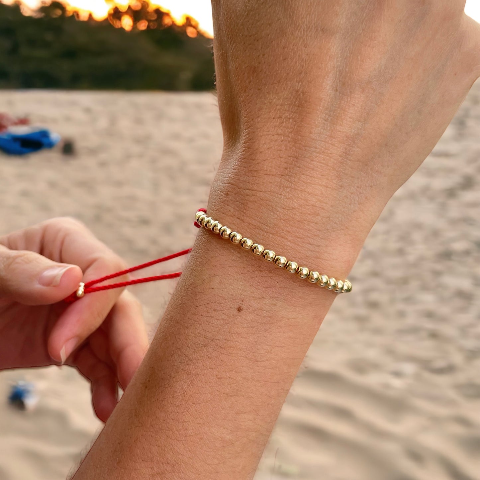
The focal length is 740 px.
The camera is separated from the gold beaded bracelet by 10.5 inches.
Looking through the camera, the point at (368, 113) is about 10.4 inches away.
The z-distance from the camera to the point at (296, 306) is 10.7 inches.
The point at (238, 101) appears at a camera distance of 10.8 inches.
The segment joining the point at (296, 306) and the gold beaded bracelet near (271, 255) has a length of 0.8 inches.
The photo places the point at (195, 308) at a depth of 10.8 inches.
